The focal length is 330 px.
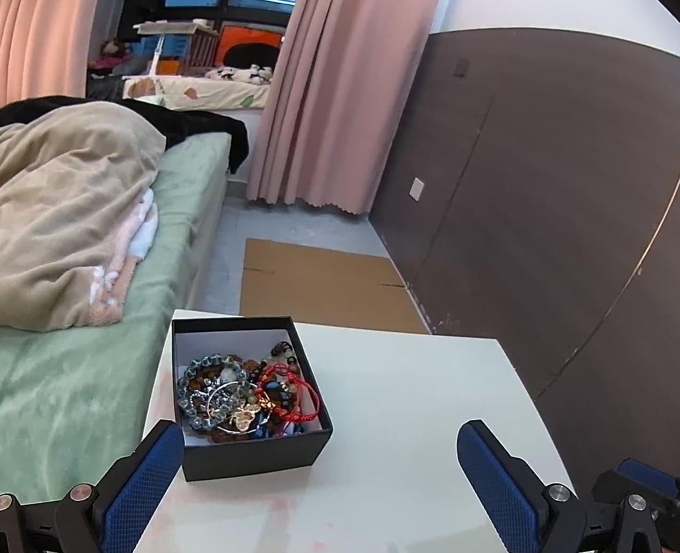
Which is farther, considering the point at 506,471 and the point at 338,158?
the point at 338,158

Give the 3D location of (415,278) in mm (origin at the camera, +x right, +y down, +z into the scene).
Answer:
(315, 3, 1341)

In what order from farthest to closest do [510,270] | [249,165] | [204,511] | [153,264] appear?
[249,165] > [510,270] > [153,264] > [204,511]

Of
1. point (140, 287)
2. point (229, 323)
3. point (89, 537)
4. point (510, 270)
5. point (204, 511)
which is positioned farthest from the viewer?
point (510, 270)

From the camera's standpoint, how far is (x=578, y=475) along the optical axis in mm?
478

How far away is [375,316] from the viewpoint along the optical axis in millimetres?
1162

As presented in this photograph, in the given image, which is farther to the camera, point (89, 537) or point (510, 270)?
point (510, 270)

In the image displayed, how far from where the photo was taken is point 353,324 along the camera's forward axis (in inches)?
42.94

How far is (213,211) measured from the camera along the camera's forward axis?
0.894 meters

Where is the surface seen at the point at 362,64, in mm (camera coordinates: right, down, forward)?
(123, -1031, 1335)

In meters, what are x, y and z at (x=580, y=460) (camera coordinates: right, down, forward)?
(0.548, 0.372, 0.491)

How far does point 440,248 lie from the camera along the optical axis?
1.196 meters

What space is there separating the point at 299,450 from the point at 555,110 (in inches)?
39.67

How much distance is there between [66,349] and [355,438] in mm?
297

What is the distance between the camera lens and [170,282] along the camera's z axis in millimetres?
392

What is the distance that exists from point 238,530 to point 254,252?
1.200 metres

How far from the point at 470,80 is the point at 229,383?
1.350 m

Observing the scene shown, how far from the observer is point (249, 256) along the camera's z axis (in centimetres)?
127.3

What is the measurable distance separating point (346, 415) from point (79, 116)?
0.693 meters

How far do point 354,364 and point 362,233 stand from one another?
4.697ft

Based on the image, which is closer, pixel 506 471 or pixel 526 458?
pixel 506 471

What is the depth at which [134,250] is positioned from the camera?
378 millimetres

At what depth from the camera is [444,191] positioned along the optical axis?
1207 millimetres
